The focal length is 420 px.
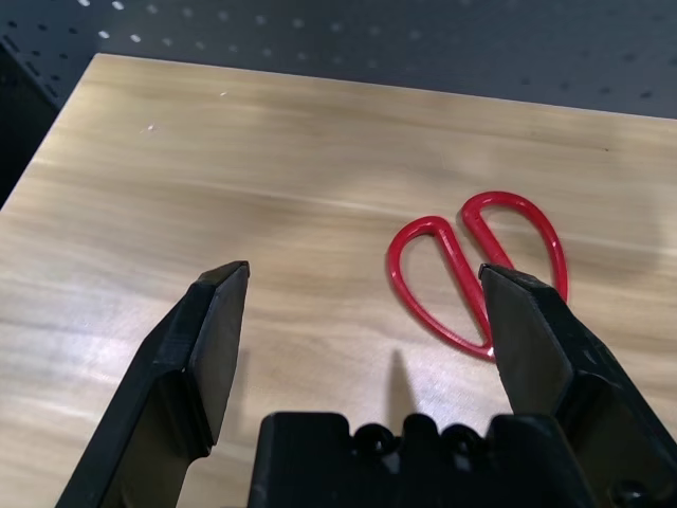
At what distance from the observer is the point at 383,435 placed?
0.202ft

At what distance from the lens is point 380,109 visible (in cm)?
27.8

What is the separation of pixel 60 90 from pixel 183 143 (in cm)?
17.3

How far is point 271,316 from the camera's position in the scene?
0.721ft

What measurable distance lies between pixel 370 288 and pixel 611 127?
18.9cm

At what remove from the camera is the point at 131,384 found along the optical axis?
74mm

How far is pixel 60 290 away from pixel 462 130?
0.849ft

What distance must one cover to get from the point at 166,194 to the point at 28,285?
92 millimetres

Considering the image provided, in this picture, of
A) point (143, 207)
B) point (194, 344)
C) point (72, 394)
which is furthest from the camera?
point (143, 207)

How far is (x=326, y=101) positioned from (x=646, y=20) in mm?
182

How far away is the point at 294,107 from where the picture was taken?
28.3 cm

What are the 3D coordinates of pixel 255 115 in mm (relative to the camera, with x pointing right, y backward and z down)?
(-55, -282, -94)

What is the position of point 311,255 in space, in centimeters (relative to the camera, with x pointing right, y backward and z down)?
(-1.4, -23.5, 0.1)

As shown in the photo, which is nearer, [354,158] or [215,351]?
[215,351]

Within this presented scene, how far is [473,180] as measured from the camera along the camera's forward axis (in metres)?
0.25

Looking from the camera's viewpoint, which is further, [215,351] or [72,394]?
[72,394]

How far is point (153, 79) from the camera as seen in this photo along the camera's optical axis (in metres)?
0.30

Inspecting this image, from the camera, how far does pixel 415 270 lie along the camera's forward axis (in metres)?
0.23

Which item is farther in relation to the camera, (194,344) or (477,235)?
(477,235)

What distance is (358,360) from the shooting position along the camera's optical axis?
0.21 m

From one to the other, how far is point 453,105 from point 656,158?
12.6 cm

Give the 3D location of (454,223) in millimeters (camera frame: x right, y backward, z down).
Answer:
(68, -240, -18)

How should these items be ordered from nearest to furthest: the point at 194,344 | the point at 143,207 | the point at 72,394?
the point at 194,344, the point at 72,394, the point at 143,207
